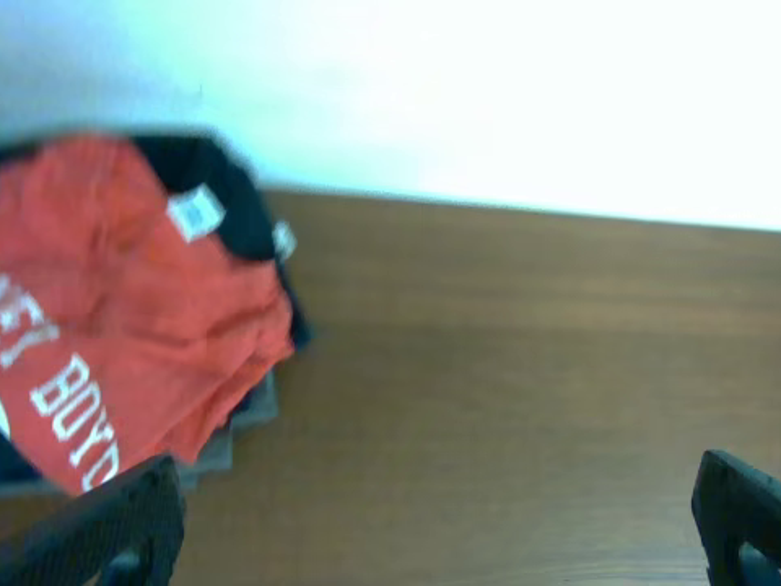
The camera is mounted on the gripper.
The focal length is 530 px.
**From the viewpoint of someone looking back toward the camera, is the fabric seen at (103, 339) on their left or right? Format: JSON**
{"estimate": "right"}

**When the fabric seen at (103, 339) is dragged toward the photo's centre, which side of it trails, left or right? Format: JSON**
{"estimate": "left"}

